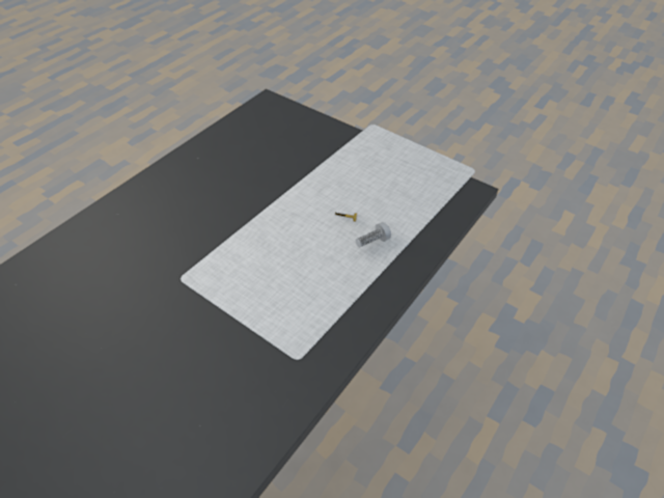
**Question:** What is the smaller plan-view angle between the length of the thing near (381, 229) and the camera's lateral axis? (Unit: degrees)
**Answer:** 33 degrees

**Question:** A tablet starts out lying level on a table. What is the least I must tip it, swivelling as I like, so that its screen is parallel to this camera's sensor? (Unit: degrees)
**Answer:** 43 degrees

